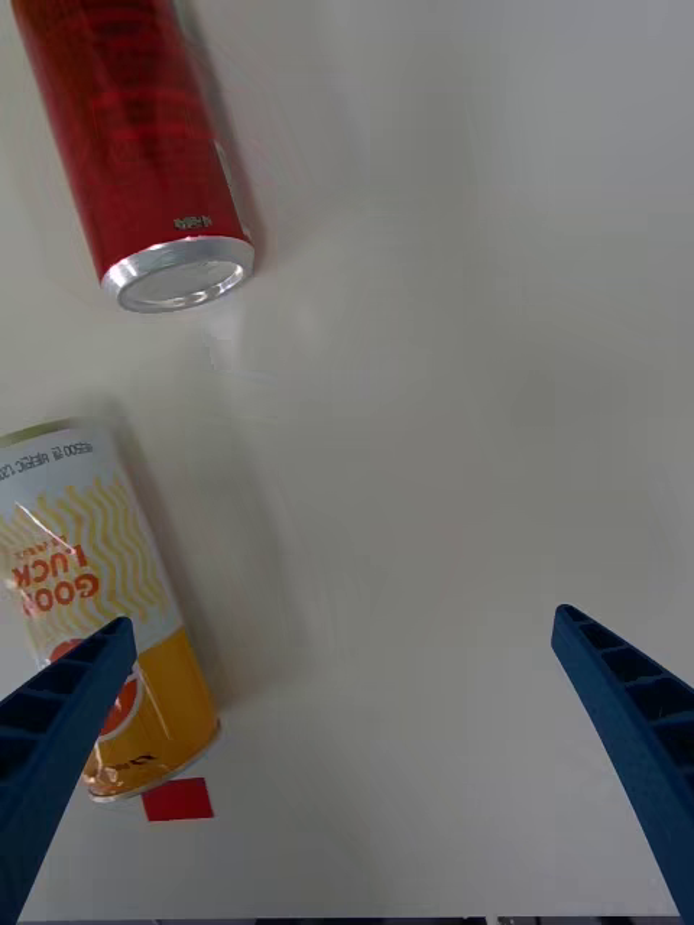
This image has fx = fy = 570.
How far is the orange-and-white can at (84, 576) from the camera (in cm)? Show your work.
Actual size: about 13.1 cm
Edges: (24, 430), (168, 779)
Apparent size = sqrt((168 - 24)^2 + (779 - 430)^2) = 378 px
Depth = focal length * actual size / apparent size = 570 * 13.1 / 378 = 19.8 cm
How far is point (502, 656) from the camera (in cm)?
20.6
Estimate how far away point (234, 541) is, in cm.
22.7
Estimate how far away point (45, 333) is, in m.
0.238
